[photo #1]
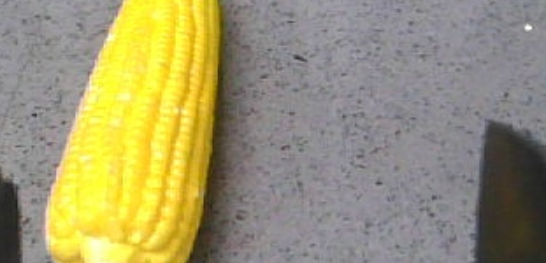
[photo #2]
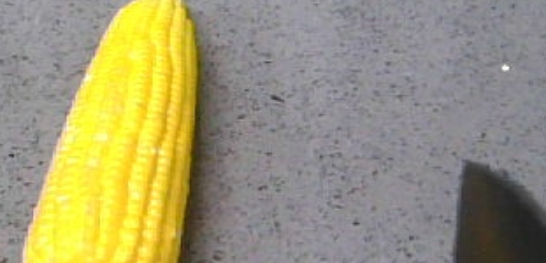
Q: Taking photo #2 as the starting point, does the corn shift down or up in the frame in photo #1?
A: up
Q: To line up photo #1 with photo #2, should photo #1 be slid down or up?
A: down
